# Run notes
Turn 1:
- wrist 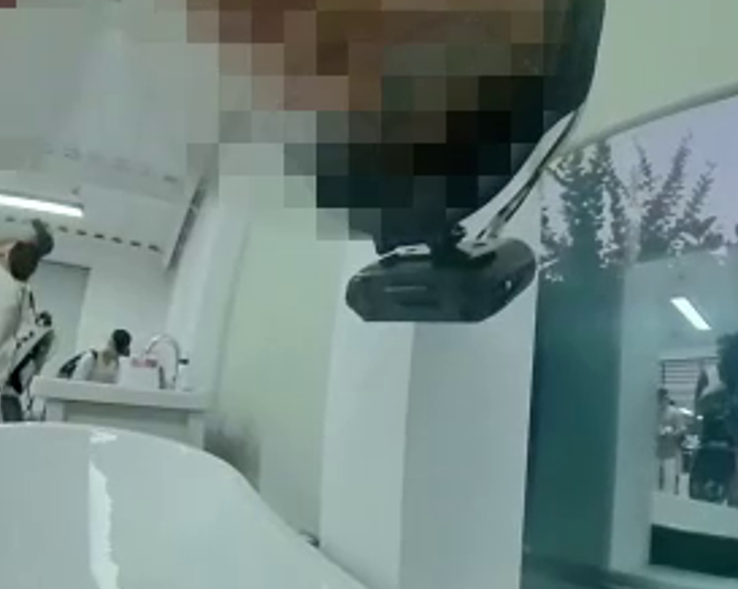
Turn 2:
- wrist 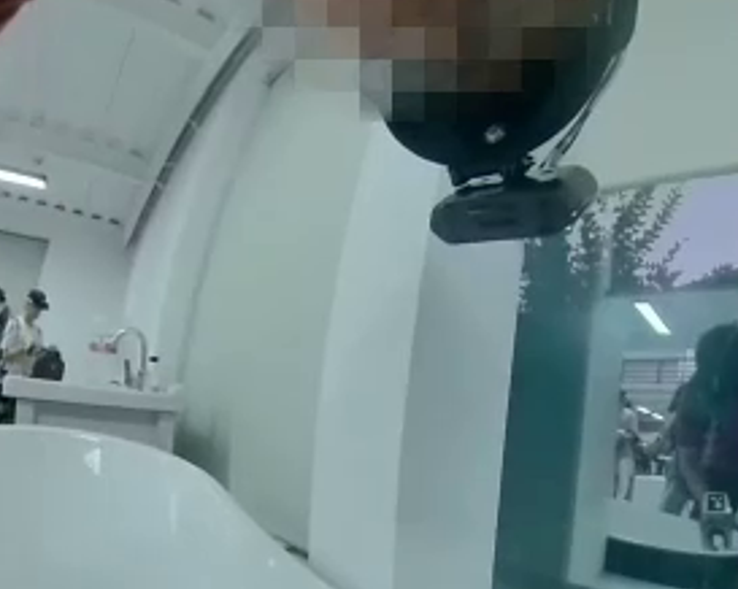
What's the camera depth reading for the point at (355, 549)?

Along the camera's viewing axis, the point at (355, 549) is 18.9 in out.

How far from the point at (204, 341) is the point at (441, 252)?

The straight-line distance between the point at (441, 252) and the point at (204, 341) is 62.2 in.

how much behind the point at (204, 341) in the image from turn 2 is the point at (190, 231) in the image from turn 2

The offset in depth of the point at (190, 231) in the image from turn 2 relative to the point at (204, 341) in the image from turn 2 is 12.0 in.

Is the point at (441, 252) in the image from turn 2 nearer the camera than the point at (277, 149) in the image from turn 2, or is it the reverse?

Between the point at (277, 149) in the image from turn 2 and the point at (441, 252) in the image from turn 2, the nearer to the camera turns out to be the point at (441, 252) in the image from turn 2.

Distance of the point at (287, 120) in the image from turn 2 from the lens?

The distance from the camera to the point at (287, 120) in the image from turn 2 comes out to 75.3 in.

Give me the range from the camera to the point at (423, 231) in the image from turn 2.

The z-distance from the camera to the point at (423, 231) in the image from turn 2 is 21.7 in.

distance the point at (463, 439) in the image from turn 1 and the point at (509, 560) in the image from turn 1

Measured in 3D, the distance from the point at (463, 439) in the image from turn 1 to the point at (509, 560) in the image from turn 1 is 7.6 in.

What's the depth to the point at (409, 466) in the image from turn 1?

The point at (409, 466) in the image from turn 1 has a depth from the camera of 15.9 in.

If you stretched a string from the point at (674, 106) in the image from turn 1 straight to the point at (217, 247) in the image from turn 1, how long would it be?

Measured in 3D, the distance from the point at (674, 106) in the image from turn 1 to the point at (217, 247) in the image from turn 1 is 83.3 in.

